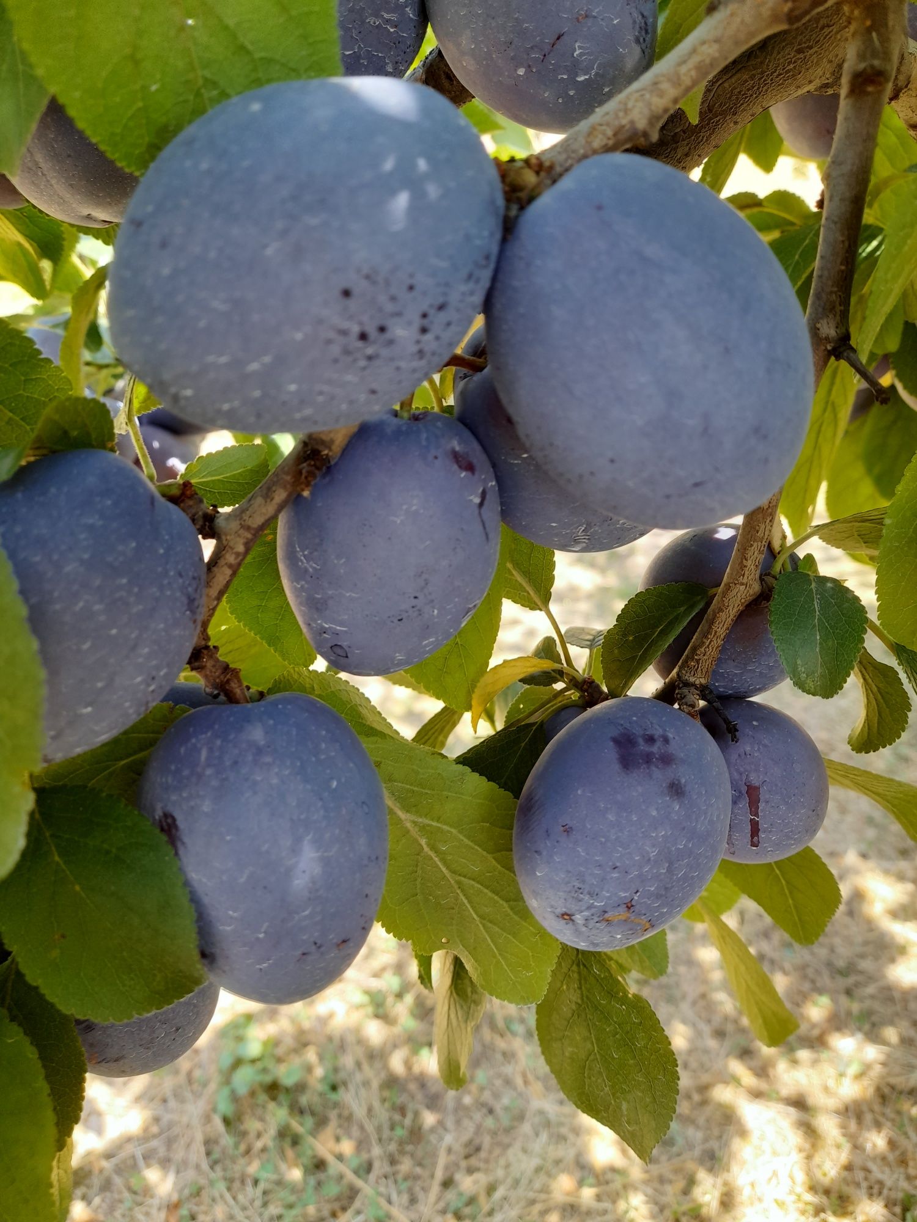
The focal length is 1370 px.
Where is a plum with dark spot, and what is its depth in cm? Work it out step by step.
Position in the image: (307, 253)
Edge pixels: (127, 366), (479, 143)
Span in pixels = √((479 − 127)² + (366 − 143)²) = 417 px
True span ≈ 4.5 cm
Distance = focal length × true span / span in pixels = 1370 × 4.5 / 417 = 14.8 cm
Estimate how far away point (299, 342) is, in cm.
14.6
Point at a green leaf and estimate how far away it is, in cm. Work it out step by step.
Position in the image: (457, 872)
Edge pixels: (396, 743), (521, 1004)
Span in pixels = √((521 − 396)² + (1004 − 743)²) = 289 px
True span ≈ 4.8 cm
Distance = focal length × true span / span in pixels = 1370 × 4.8 / 289 = 22.8 cm
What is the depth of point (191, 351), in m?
0.147
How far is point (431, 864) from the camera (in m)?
0.228
